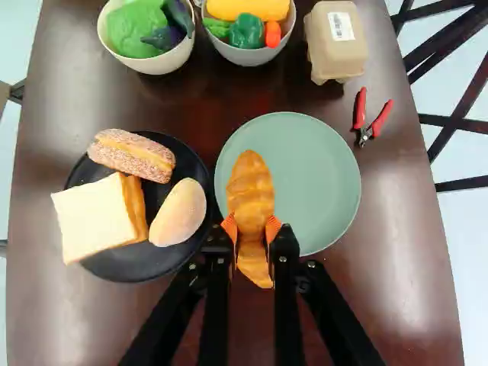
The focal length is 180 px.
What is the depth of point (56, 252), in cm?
30.3
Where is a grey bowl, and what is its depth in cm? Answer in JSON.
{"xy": [248, 57], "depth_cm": 32.4}
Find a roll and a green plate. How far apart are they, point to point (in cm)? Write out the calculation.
Roll: at (179, 213), depth ≈ 26.9 cm
Green plate: at (320, 187), depth ≈ 33.3 cm
Difference across the image ≈ 23.6 cm
Depth difference = 33.3 - 26.9 = 6.4 cm
Straight-line distance = √(difference across the image² + depth difference²) = √(23.6² + 6.4²) = 24.5 cm
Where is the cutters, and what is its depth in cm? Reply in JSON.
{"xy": [359, 112], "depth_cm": 35.4}
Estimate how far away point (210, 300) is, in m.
0.10
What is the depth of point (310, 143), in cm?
34.3
